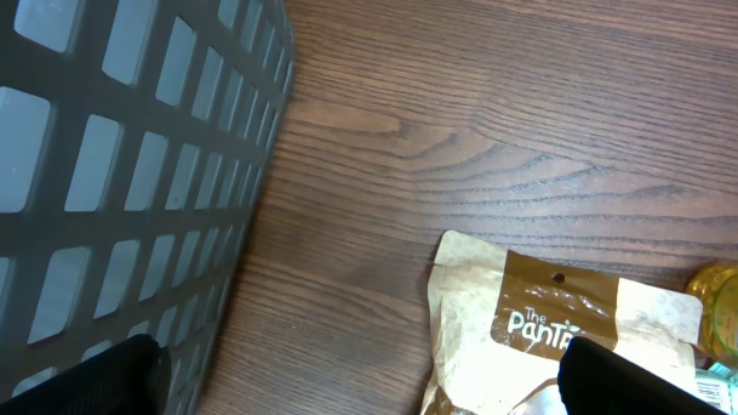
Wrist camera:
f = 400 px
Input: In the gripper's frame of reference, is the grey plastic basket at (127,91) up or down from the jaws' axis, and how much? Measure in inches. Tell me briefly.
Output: Shift 2.1 inches up to line up.
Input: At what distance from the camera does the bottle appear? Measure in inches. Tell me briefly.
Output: 9.1 inches from the camera.
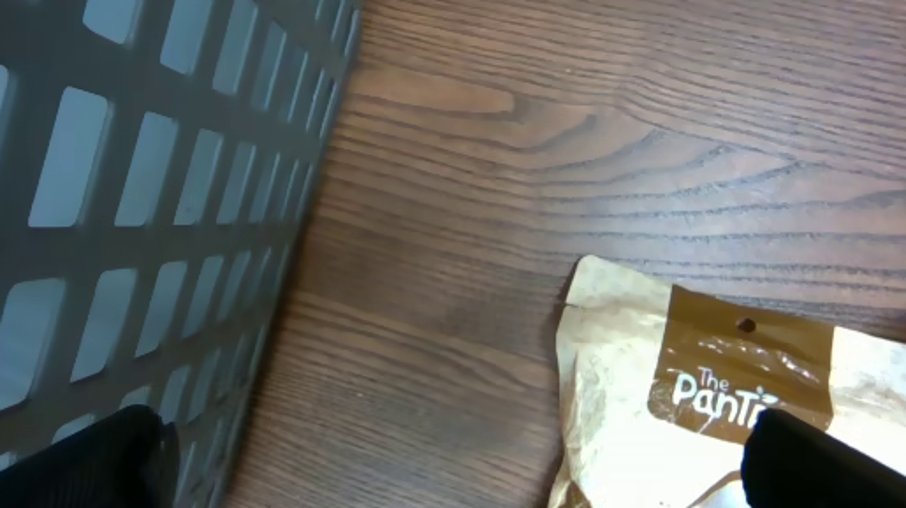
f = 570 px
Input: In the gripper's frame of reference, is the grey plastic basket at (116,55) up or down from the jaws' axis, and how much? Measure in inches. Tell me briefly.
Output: Shift 2.1 inches up to line up.
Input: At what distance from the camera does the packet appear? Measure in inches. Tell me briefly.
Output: 9.5 inches from the camera.
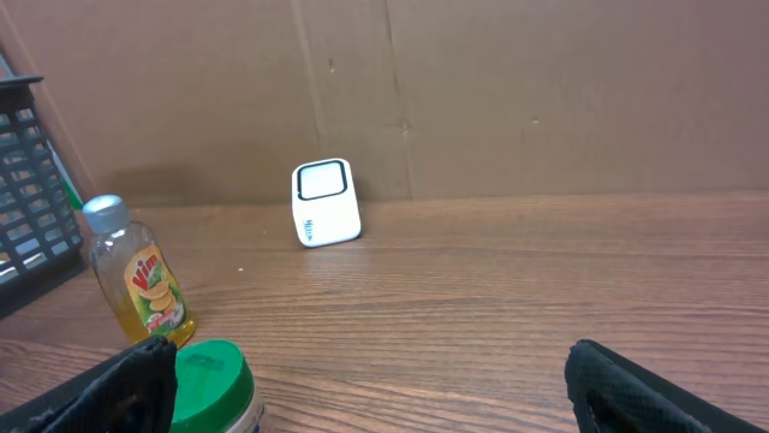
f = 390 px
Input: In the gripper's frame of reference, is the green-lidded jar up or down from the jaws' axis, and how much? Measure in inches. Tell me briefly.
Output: Shift 4.9 inches down to line up.
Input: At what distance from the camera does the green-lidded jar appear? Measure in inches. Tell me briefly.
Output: 8.9 inches from the camera.
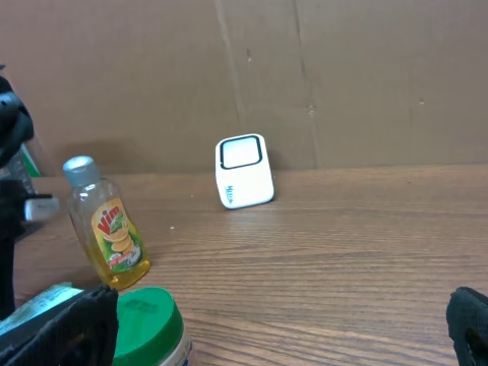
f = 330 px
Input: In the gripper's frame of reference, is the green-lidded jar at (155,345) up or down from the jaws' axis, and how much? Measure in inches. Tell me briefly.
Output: Shift 4.9 inches down to line up.
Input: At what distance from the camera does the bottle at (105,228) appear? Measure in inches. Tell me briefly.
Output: 14.9 inches from the camera.
